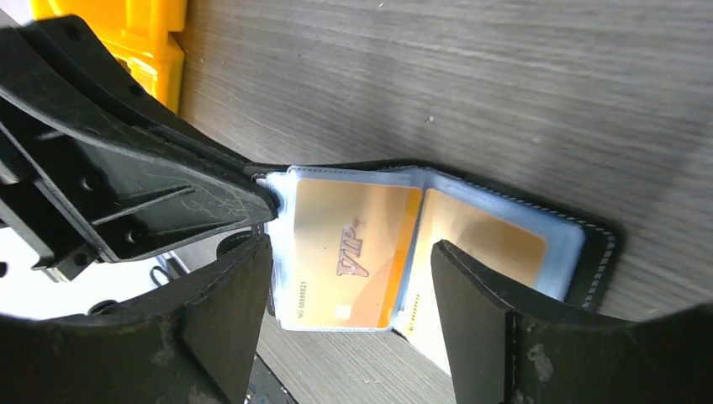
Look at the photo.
Query: How wide is the orange-tan credit card at column 355, row 218 where the fingers would close on it? Write numbers in words.
Result: Five centimetres.
Query: Range to the orange-tan credit card at column 355, row 218? Write numbers in words.
Result: Sixteen centimetres.
